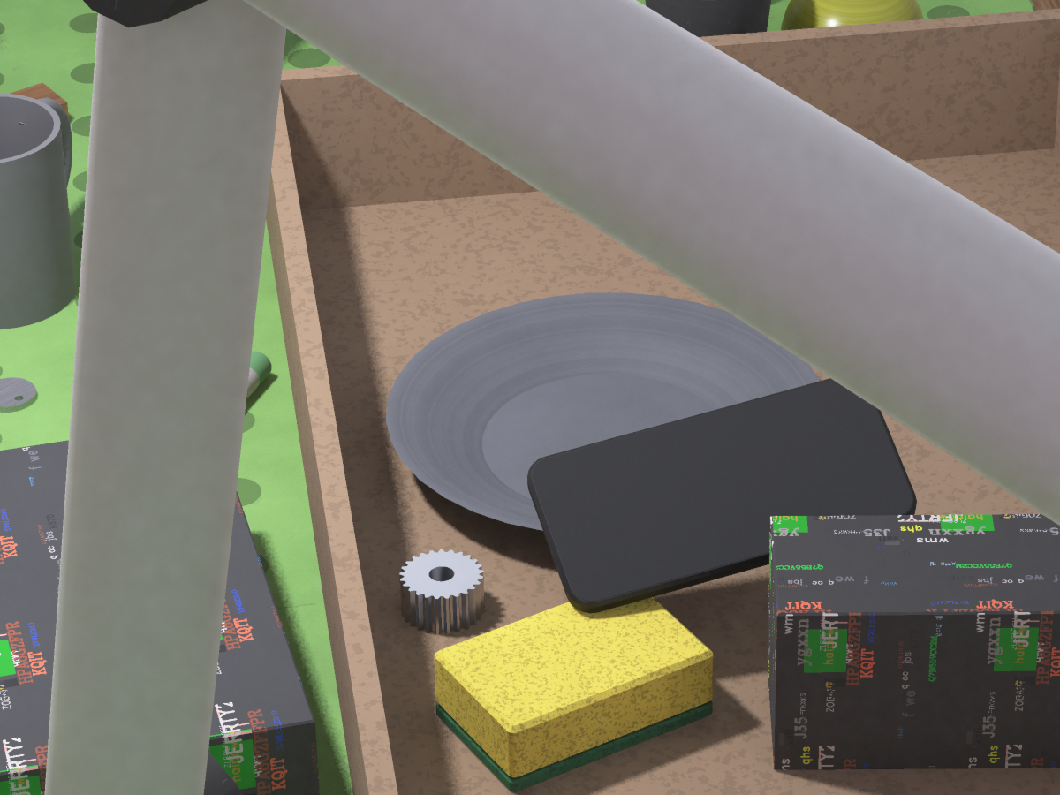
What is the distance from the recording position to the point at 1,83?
2.006 m

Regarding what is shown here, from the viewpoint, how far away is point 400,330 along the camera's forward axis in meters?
1.793

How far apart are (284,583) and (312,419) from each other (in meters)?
0.077

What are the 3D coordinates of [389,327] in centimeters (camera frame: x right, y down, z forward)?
(-6.5, -3.2, 179.6)

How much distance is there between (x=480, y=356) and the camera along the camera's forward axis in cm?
174.7

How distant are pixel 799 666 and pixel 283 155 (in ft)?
1.391

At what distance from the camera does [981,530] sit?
4.989ft

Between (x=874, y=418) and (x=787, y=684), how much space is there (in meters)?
0.145

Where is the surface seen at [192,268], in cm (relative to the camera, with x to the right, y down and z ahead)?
(-9.4, -3.6, 108.2)

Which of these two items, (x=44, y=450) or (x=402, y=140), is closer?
(x=44, y=450)

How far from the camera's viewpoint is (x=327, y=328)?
1.796m

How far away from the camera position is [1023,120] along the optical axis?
1.913m

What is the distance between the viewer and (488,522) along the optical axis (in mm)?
1663

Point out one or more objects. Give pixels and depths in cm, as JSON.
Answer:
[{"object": "mug", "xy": [34, 210], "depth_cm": 178.1}, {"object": "phone", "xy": [710, 491], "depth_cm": 157.3}]

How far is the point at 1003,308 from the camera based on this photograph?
0.863 metres

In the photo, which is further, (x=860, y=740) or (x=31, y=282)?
(x=31, y=282)

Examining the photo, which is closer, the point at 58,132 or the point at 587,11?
the point at 587,11

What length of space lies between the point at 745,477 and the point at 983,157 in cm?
39.7
